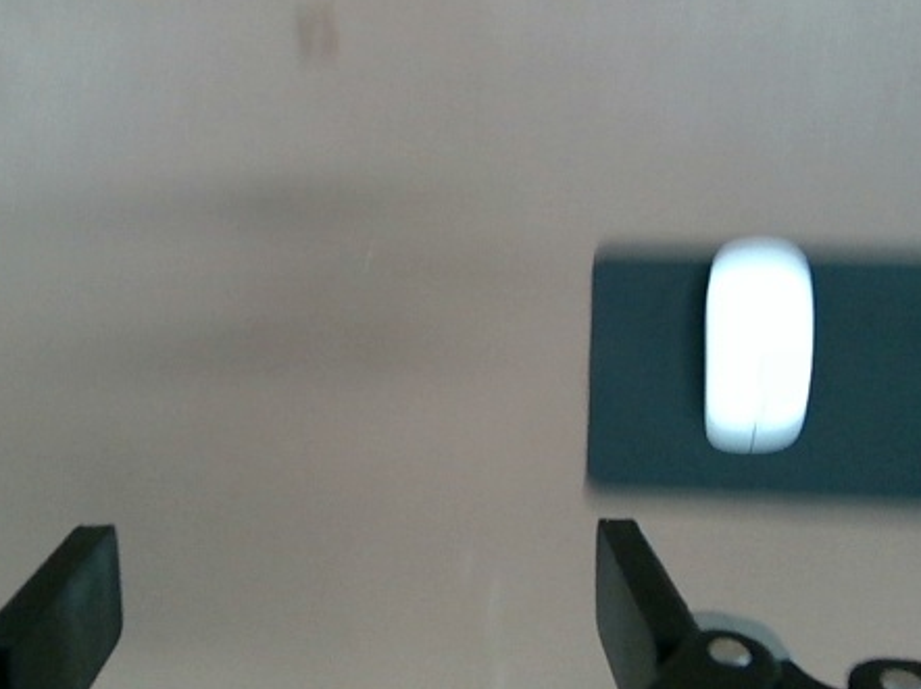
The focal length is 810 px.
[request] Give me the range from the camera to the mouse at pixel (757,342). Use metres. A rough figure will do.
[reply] I'd say 0.46 m.
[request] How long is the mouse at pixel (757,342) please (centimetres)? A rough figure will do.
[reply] Approximately 13 cm.
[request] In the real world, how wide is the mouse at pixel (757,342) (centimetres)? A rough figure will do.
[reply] The mouse at pixel (757,342): about 6 cm.
